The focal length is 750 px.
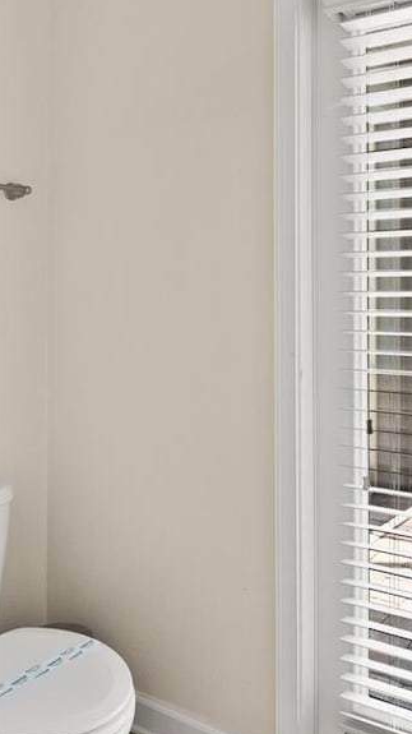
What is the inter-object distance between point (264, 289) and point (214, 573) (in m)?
0.73

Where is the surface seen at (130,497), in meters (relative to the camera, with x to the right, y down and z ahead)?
(-0.20, 0.35, 2.15)

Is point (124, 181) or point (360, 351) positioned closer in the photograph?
point (360, 351)

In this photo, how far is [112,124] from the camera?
2067 mm

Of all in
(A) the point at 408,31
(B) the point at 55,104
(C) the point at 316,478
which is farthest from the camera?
(B) the point at 55,104

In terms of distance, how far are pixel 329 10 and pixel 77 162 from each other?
35.5 inches

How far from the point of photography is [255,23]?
1714 millimetres

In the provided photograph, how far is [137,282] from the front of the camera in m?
2.05

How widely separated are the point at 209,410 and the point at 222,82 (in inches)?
32.2

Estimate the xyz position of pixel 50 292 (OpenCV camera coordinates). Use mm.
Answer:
(-463, -229, 2308)

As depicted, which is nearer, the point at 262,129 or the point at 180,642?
the point at 262,129

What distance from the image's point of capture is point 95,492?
2.24m

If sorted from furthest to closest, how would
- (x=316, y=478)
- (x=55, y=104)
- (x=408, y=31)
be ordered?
(x=55, y=104) → (x=316, y=478) → (x=408, y=31)

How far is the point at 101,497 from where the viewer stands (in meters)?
2.23

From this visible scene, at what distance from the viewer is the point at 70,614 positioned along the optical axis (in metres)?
2.34

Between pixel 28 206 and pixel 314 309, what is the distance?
972mm

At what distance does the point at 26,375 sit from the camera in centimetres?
228

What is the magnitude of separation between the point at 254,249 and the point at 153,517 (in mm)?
782

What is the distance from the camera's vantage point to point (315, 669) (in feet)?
6.05

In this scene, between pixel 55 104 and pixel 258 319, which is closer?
pixel 258 319

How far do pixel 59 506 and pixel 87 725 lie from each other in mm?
892

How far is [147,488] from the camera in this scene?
6.89 ft

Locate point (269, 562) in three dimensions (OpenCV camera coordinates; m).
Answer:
(0.16, 0.45, 1.84)
